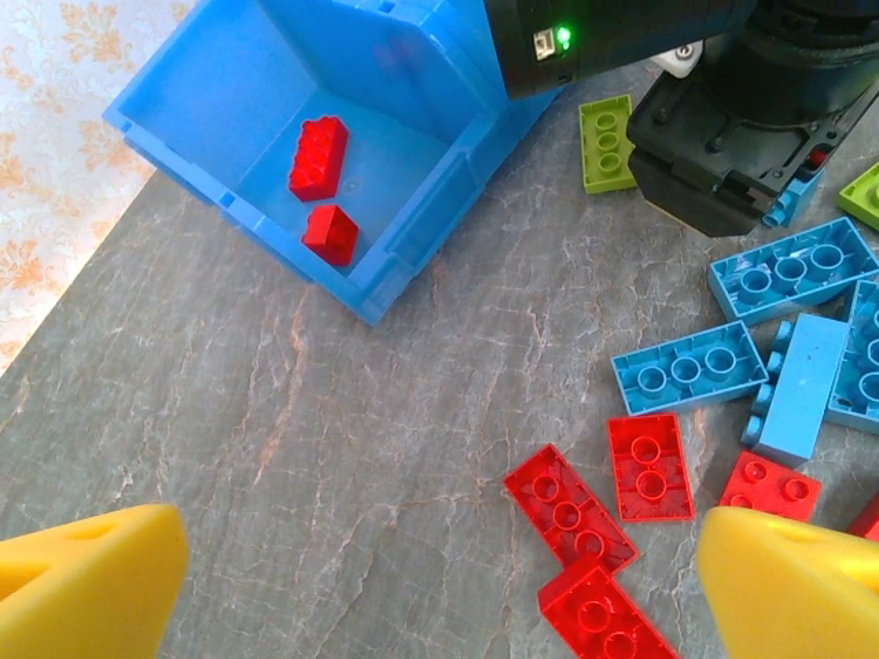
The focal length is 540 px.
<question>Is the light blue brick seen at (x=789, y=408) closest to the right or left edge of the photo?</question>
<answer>Right.</answer>
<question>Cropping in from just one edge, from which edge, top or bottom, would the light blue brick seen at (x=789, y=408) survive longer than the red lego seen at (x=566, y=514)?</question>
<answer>Bottom.</answer>
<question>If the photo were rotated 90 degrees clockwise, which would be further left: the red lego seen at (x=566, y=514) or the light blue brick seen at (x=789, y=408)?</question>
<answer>The red lego.</answer>
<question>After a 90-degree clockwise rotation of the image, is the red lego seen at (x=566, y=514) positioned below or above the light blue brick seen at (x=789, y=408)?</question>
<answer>Above.</answer>
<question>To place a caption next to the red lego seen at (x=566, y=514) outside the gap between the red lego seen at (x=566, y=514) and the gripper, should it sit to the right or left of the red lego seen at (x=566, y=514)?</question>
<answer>Right.</answer>
